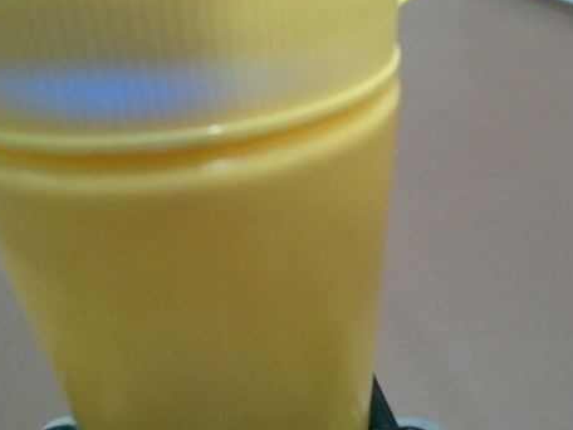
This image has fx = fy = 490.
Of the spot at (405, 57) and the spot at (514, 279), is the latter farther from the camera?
No.
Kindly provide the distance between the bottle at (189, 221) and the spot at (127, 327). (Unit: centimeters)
2.0 cm.
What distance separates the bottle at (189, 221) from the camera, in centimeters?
5.7 cm.
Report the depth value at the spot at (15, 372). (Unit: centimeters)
20.6 cm.
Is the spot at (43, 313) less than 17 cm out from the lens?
Yes.
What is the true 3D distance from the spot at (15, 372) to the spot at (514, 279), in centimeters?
22.5 cm.
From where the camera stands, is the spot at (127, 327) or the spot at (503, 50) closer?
The spot at (127, 327).
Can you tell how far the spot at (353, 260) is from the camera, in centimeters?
7.2 cm.
